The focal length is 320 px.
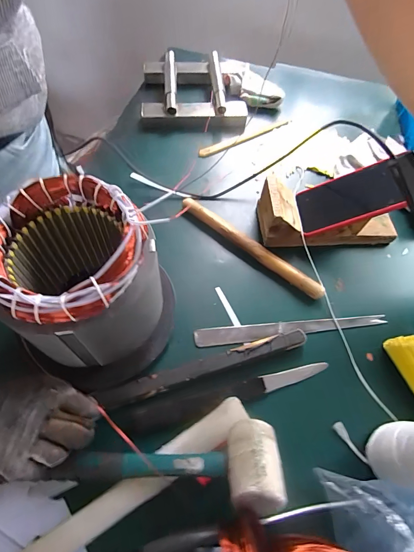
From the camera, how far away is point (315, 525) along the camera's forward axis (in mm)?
324

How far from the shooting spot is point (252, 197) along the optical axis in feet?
1.775

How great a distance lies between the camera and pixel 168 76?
603 mm

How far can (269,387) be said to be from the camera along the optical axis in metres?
0.380

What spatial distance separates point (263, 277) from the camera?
0.466 meters

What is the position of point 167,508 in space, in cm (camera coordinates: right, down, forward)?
(-4.0, 23.0, 31.1)

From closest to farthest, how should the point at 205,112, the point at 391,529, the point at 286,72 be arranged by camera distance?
the point at 391,529 < the point at 205,112 < the point at 286,72

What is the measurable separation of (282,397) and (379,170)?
330 millimetres

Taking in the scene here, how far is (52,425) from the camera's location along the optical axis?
292 millimetres

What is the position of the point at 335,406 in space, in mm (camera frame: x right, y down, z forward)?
(153, 156, 384)

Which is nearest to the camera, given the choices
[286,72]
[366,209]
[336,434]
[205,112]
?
[336,434]

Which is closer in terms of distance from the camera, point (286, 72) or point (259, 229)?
point (259, 229)

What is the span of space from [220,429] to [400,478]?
17.3cm

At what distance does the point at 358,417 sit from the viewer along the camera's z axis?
37.4cm

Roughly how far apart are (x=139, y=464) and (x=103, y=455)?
38 millimetres

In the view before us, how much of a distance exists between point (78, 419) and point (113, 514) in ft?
0.310

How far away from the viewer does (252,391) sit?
374mm

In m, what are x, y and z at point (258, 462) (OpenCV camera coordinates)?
(0.046, 0.166, 0.283)

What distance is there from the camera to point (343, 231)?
0.476 metres

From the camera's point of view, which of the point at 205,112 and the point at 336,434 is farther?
the point at 205,112

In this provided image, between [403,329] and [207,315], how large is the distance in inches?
10.44

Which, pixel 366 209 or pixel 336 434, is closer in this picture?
pixel 336 434

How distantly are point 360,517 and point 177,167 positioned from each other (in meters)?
0.569
